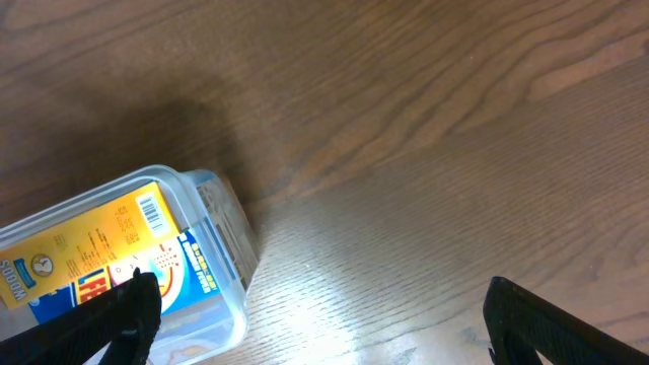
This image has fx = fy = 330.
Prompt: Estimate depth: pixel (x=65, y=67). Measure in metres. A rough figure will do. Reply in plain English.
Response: Seen from the camera, pixel (x=65, y=67) lies at a depth of 0.29 metres.

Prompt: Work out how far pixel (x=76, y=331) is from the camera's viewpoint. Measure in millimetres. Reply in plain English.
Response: In this image, the depth of pixel (x=76, y=331) is roughly 64 millimetres.

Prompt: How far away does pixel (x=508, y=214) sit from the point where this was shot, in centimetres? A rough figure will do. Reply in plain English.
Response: From where the picture was taken, pixel (x=508, y=214) is about 30 centimetres away.

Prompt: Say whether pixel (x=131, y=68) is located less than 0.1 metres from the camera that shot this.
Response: no

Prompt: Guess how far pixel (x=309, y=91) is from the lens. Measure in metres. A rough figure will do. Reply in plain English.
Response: From the lens, pixel (x=309, y=91) is about 0.29 metres away.

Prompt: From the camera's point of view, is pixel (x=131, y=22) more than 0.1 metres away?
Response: yes

